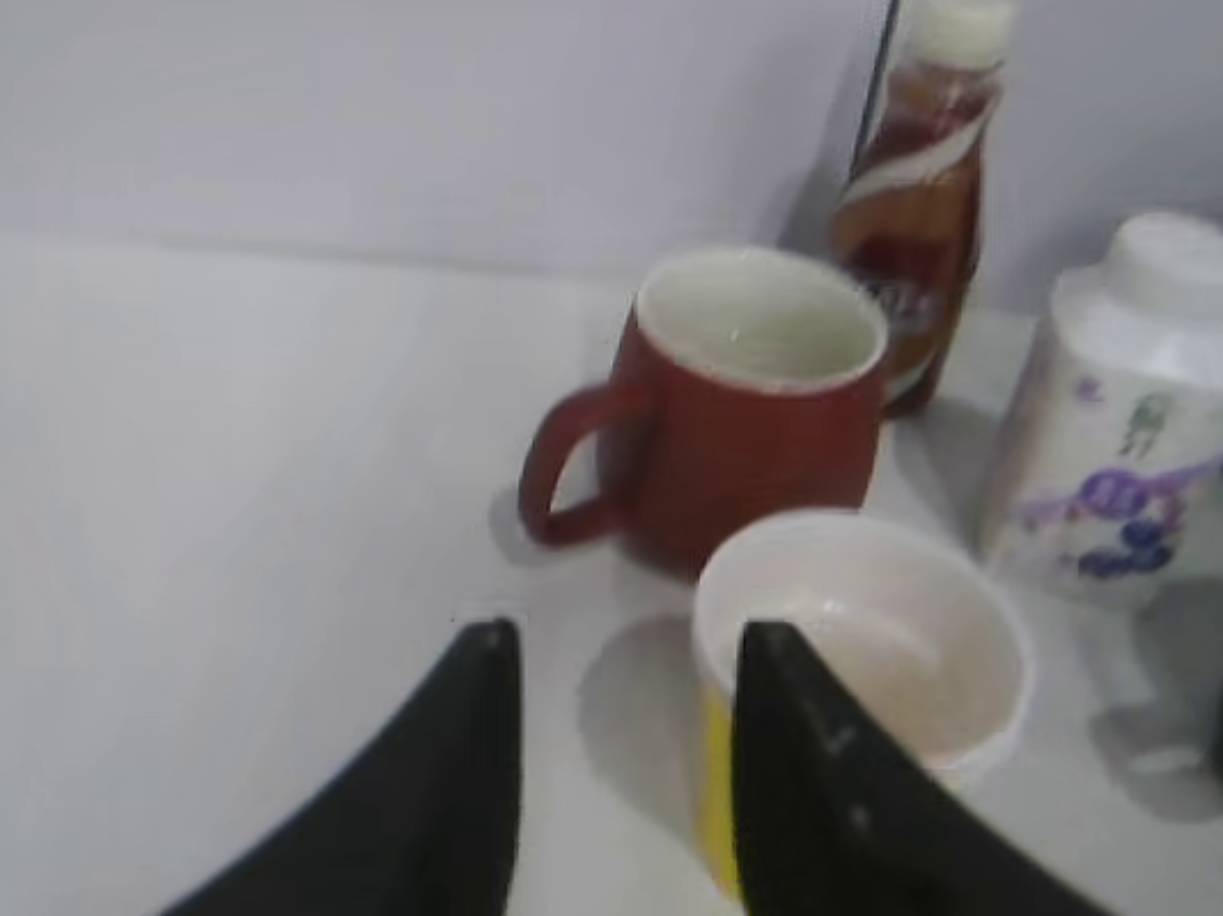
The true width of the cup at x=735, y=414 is 8 cm.
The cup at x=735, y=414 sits 31 cm from the camera.
